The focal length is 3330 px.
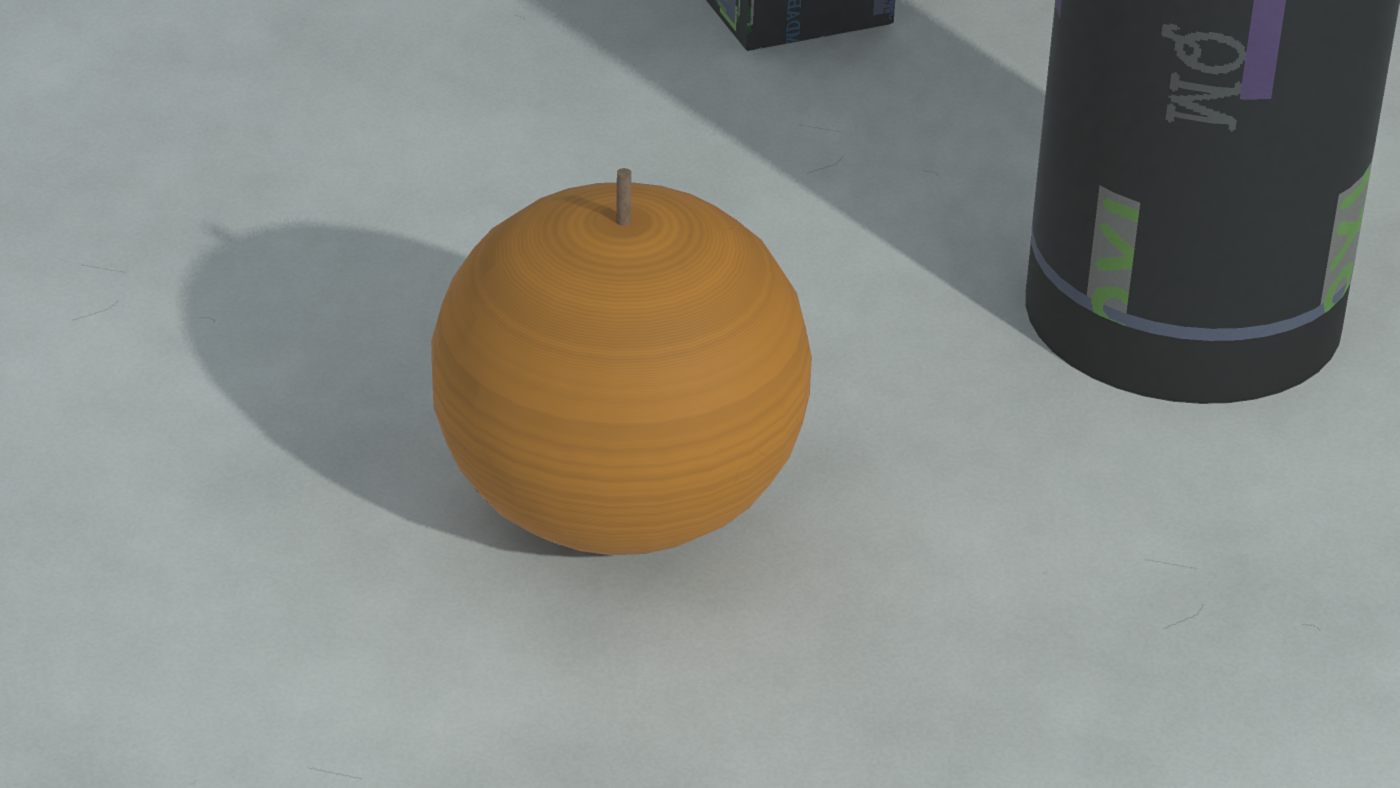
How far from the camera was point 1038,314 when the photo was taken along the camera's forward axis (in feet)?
2.15

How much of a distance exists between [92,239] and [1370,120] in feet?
0.84

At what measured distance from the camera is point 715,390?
22.20 inches

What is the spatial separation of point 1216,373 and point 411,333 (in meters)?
0.16

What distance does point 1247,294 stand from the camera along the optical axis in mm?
626

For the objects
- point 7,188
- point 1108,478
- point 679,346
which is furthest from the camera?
point 7,188

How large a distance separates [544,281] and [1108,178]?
4.65 inches

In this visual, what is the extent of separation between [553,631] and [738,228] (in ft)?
0.26

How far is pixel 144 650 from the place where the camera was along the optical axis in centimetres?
57.5

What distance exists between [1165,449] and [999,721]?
0.09m

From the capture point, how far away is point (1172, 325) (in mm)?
631

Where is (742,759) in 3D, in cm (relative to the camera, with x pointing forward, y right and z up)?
(55.7, 0.7, -6.1)

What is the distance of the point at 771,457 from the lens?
0.58 metres

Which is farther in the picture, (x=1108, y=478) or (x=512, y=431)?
(x=1108, y=478)

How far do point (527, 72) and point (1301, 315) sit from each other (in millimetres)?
190

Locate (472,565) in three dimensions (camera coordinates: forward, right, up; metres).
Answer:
(0.596, -0.041, -0.031)

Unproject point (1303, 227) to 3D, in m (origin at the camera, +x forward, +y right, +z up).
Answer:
(0.621, 0.113, 0.031)

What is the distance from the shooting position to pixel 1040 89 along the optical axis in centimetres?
73.3

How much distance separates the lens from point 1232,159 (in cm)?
60.8

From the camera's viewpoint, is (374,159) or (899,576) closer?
(899,576)

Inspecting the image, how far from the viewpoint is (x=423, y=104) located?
721 millimetres

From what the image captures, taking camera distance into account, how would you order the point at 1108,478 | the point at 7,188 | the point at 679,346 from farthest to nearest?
the point at 7,188 > the point at 1108,478 > the point at 679,346

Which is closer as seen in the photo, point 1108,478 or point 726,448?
point 726,448
